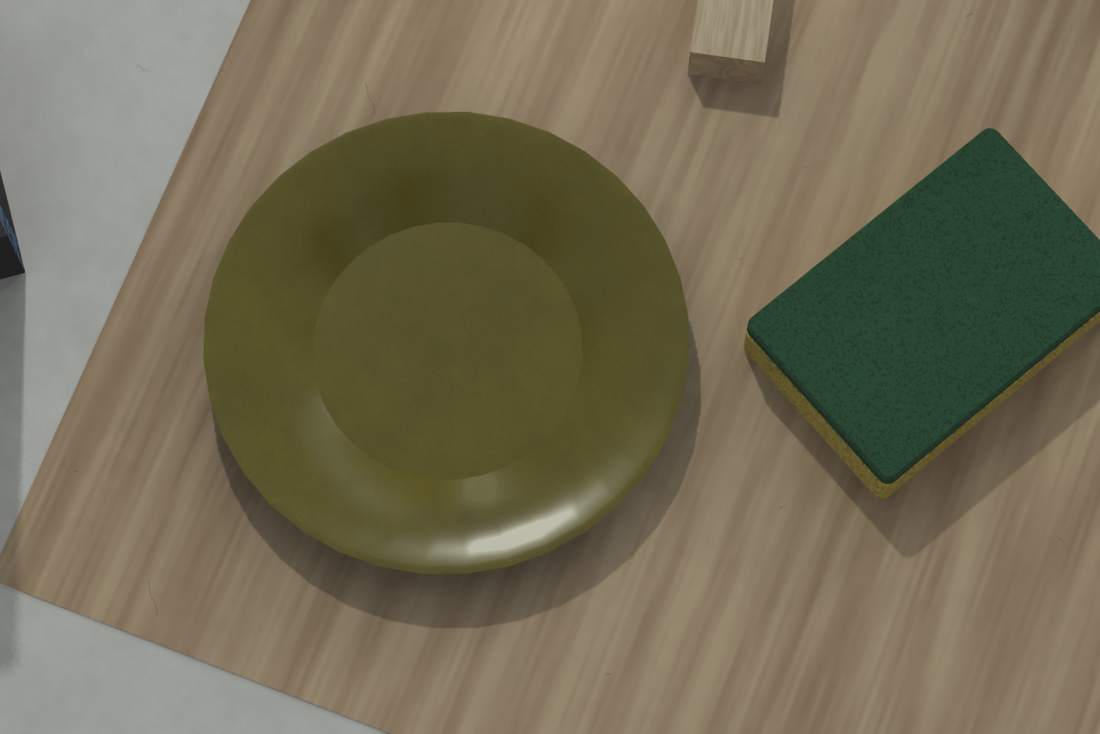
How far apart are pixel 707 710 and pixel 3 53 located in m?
0.325

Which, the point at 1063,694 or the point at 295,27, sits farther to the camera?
the point at 295,27

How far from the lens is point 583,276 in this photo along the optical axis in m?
1.056

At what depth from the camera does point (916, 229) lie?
1043 millimetres

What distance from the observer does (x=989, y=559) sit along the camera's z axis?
103.6 cm

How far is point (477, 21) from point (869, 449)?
203mm

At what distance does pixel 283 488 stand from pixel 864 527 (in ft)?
0.615

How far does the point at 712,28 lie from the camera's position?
107.0cm

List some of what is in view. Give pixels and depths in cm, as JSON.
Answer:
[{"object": "plate", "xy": [446, 342], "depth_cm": 105.3}]

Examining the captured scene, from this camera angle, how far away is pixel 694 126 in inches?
42.51

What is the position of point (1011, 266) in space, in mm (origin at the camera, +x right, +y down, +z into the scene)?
(149, -32, 1039)

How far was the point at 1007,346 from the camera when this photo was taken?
1031mm

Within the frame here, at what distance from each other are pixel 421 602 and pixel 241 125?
17.6 centimetres

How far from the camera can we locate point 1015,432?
41.27 inches

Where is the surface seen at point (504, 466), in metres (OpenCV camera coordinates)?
(-0.015, 0.032, 1.041)

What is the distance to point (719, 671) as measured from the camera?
40.34 inches
